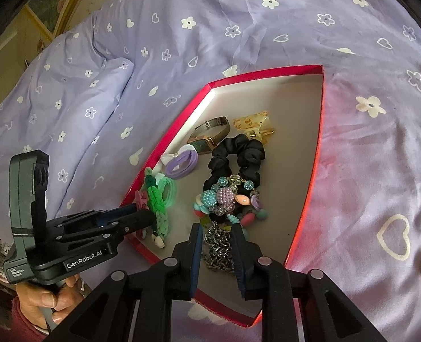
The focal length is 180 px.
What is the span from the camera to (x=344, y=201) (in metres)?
0.107

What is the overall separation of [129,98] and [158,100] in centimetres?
23.8

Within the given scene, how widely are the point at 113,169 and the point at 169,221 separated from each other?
227mm

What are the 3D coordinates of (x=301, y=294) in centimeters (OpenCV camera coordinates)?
(4.1, 5.5, 5.7)

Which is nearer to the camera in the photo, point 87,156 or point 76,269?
point 76,269

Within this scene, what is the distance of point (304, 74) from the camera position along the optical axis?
7.72 inches

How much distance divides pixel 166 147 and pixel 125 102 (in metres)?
0.437

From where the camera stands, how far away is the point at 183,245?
0.300 feet

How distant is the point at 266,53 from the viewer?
28.9 cm

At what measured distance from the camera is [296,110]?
185 millimetres

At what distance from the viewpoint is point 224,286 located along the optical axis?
4.49 inches

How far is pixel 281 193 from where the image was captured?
0.138m

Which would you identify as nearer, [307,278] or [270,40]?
[307,278]

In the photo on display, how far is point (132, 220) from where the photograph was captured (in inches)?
6.32

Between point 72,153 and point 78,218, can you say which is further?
point 72,153

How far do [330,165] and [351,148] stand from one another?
0.107ft

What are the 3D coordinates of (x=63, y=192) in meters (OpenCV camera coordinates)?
(-0.510, 0.061, 0.447)
